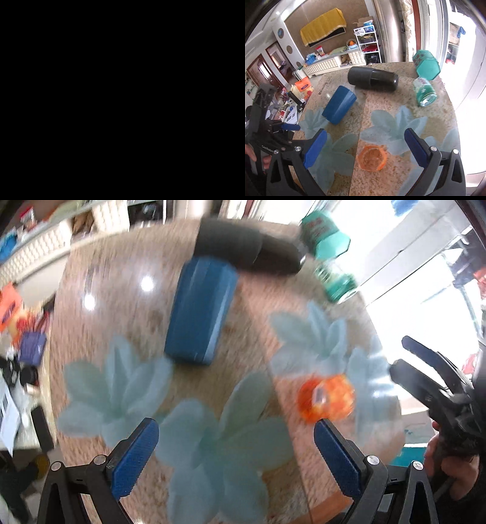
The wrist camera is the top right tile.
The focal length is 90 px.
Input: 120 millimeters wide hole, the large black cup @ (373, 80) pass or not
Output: yes
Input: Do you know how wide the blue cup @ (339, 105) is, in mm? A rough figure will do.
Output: 69
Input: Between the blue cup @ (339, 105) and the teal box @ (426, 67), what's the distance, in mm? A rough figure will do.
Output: 328
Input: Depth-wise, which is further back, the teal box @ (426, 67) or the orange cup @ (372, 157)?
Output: teal box
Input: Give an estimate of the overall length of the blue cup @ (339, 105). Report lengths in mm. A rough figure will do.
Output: 114
